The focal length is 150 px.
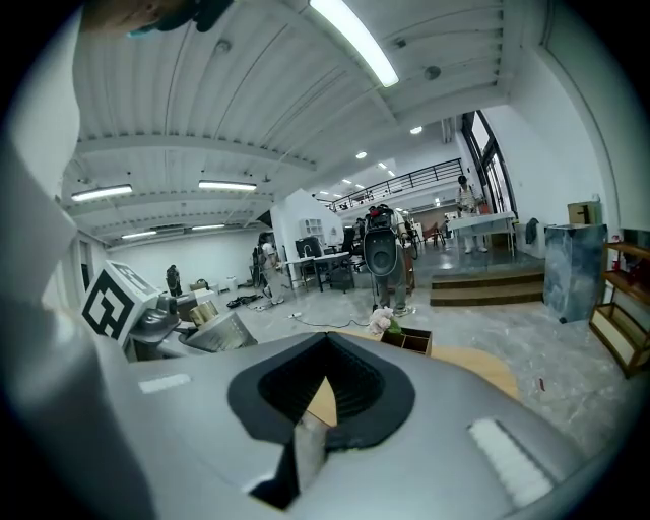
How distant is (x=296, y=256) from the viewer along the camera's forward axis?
4437 mm

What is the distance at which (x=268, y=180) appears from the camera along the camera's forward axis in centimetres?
266.8

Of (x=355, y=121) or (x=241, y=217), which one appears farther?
(x=241, y=217)

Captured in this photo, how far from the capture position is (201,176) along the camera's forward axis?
2249 millimetres

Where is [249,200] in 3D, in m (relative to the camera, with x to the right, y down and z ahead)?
(-2.119, -1.551, 3.784)

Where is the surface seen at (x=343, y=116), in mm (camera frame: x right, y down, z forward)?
(238, -2022, 1732)

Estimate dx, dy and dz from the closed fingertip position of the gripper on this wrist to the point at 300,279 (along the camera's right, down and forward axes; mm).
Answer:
(-741, 568, 4078)

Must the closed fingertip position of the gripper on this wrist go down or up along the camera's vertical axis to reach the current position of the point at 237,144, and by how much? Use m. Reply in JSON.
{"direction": "up", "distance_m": 1.742}

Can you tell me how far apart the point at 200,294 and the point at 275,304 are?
5.113ft

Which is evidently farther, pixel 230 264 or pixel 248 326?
pixel 230 264

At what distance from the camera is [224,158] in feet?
6.74

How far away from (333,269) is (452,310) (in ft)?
7.90

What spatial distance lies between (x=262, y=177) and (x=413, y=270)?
357.9 cm

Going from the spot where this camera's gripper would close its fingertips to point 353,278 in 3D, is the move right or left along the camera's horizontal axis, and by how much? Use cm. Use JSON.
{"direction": "right", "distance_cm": 55.9}

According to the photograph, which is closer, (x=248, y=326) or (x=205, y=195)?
(x=248, y=326)

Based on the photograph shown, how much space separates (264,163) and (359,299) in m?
3.02

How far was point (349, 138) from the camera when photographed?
2290 mm

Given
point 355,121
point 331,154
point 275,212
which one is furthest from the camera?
point 275,212

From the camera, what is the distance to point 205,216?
4.08 m

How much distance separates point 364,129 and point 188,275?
6.25m

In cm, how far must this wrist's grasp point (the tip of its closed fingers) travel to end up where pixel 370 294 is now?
258.9

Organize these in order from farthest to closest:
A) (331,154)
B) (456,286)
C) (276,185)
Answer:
(276,185)
(331,154)
(456,286)

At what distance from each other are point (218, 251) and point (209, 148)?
400.3 centimetres

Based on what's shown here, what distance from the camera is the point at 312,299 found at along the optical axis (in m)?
2.89

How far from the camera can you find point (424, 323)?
1.35 m

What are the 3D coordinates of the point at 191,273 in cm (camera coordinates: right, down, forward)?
(-455.1, 54.7, 415.2)

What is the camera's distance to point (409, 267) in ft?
6.94
